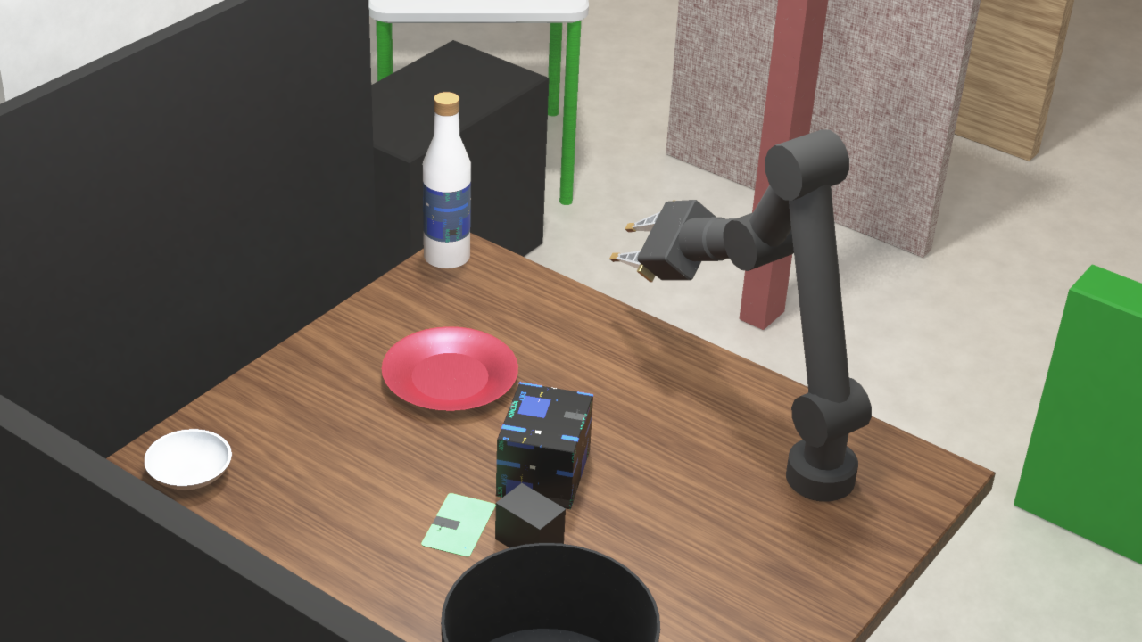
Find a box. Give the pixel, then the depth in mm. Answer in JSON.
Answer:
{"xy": [544, 442], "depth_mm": 1833}

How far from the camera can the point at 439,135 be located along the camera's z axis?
2.13 meters

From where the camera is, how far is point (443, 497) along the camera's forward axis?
1.88 m

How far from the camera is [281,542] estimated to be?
1.81 m

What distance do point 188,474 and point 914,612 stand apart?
1.35 m

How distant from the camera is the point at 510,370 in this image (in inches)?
80.24

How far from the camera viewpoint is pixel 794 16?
298.9cm

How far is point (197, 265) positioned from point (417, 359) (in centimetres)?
31.5

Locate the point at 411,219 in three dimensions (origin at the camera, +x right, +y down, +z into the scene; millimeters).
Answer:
(-289, -184, 3159)

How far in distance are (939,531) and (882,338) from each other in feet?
5.03

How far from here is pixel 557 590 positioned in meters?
1.70

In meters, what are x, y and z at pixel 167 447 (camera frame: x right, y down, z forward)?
(-0.443, 0.138, 1.906)

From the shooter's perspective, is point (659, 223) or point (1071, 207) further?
point (1071, 207)

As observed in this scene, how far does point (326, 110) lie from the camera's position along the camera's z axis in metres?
2.24

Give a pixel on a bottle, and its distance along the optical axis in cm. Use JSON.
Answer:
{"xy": [446, 189], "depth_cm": 215.8}

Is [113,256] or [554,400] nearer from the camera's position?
[554,400]

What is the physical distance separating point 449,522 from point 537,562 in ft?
0.66

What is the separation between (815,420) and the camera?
6.042 ft
